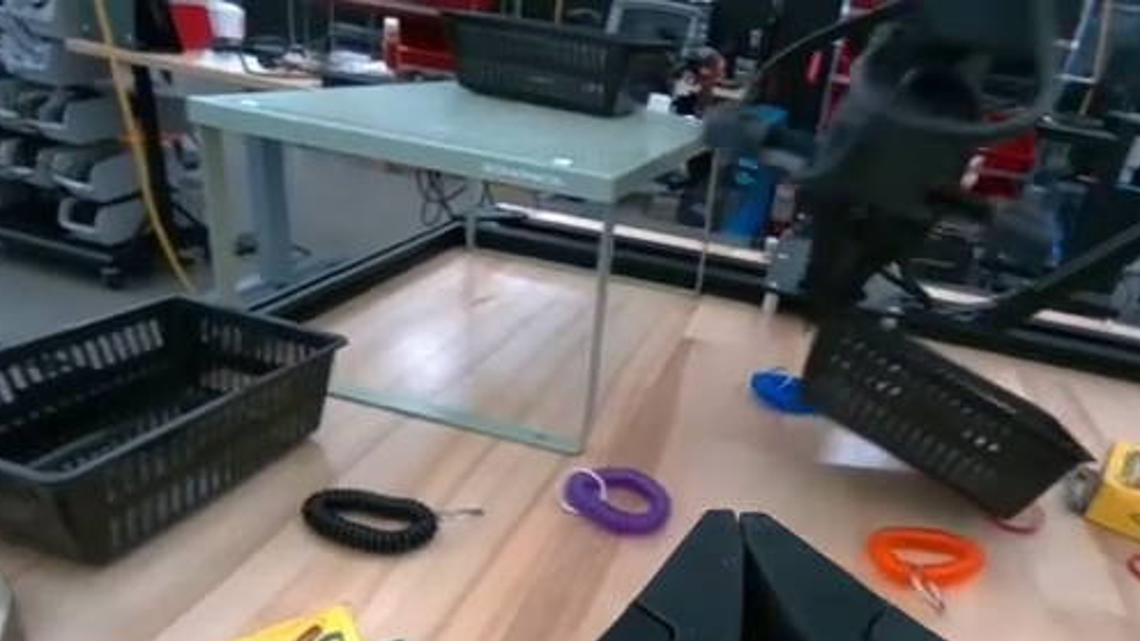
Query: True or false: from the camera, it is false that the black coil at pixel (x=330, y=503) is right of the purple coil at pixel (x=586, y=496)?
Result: True
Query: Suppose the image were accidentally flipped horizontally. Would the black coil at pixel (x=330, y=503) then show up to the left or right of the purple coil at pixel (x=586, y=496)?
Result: Right
